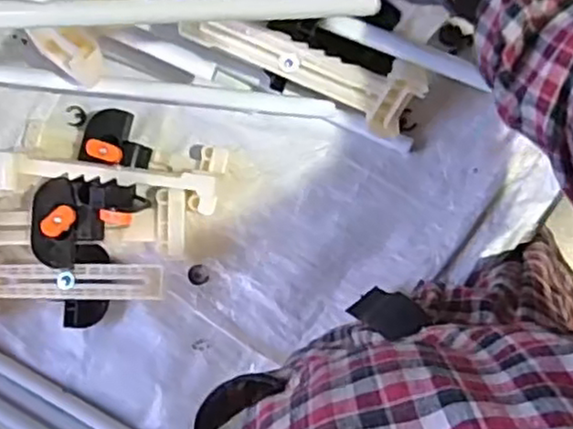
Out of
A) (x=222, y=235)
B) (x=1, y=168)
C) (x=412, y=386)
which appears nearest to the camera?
(x=412, y=386)

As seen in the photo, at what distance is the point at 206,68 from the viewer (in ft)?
1.86

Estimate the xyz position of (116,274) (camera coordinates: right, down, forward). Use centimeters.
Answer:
(-15.0, 5.3, 60.0)

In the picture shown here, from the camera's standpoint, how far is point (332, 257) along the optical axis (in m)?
0.62

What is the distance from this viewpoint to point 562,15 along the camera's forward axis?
0.42 m

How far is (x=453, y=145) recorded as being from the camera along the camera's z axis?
61.3 centimetres

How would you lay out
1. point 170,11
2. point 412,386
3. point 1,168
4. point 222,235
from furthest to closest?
point 222,235, point 1,168, point 170,11, point 412,386

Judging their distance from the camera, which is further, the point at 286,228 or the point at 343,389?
the point at 286,228

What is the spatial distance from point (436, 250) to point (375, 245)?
55mm

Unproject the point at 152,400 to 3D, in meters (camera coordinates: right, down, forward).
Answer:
(-0.124, 0.172, 0.631)

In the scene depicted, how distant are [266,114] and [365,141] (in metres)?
0.09

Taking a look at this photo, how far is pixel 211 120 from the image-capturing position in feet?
2.09

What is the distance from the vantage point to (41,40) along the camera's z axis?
0.55 m

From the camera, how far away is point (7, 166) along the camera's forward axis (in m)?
0.58

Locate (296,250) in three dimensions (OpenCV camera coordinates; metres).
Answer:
(0.008, 0.032, 0.622)

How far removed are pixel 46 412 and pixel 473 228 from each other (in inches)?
16.54

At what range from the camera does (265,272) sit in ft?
2.04

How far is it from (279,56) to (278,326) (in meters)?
0.23

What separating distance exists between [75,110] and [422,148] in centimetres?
32.5

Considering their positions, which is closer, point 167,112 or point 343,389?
point 343,389

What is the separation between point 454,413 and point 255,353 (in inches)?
15.98

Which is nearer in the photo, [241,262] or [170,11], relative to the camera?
[170,11]

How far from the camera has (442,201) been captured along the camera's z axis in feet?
2.01
